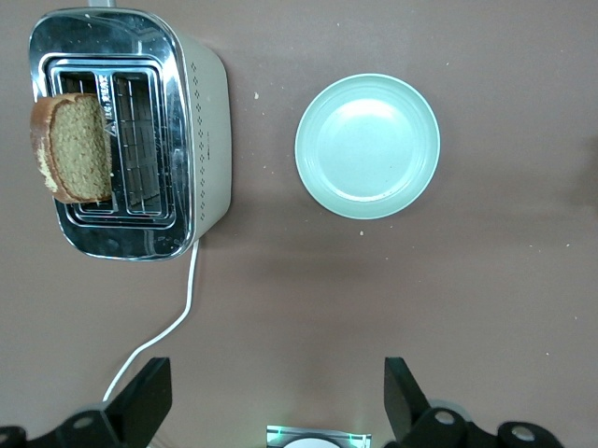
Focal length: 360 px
Operator: To reach the bread slice, which way would the mint-green plate at pixel column 368, row 139 need to slide across the image, right or left?
[A] right
[B] left
Robot: [B]
Operator: Pick farther or closer: relative to the camera, which way must the bread slice move to reach the mint-green plate at pixel column 368, row 139?
[A] farther
[B] closer
Robot: [A]
Operator: On which side of the gripper does the toaster appear in the picture, right or left?
[A] left
[B] right
Robot: [A]
Operator: Does the toaster have to move farther from or closer to the camera to get to the mint-green plate at pixel column 368, row 139?
[A] farther
[B] closer
Robot: [A]
Operator: Retreating from the mint-green plate at pixel column 368, row 139: gripper down or up in the image?
[A] down
[B] up
Robot: [A]
